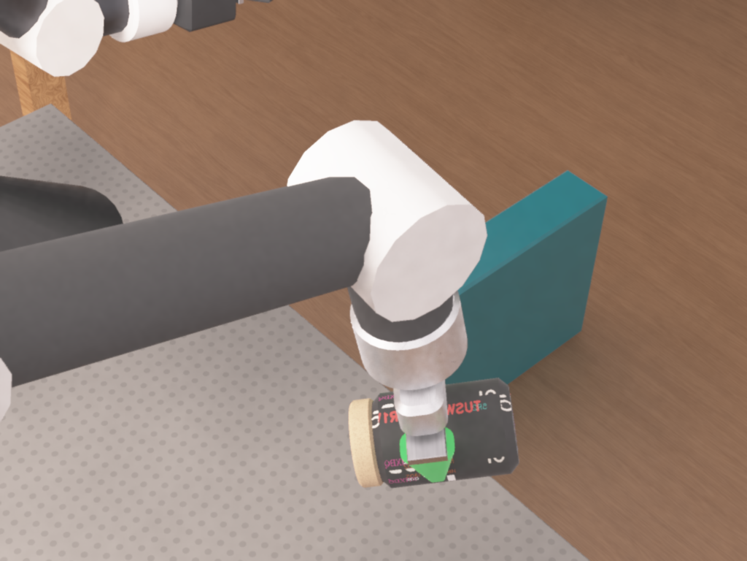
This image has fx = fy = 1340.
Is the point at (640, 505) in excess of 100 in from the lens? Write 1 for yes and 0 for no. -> 0
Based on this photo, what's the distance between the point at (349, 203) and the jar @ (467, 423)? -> 8.6 in
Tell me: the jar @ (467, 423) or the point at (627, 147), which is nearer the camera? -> the jar @ (467, 423)
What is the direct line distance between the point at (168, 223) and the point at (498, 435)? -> 11.9 in
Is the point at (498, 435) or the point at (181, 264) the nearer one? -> the point at (181, 264)
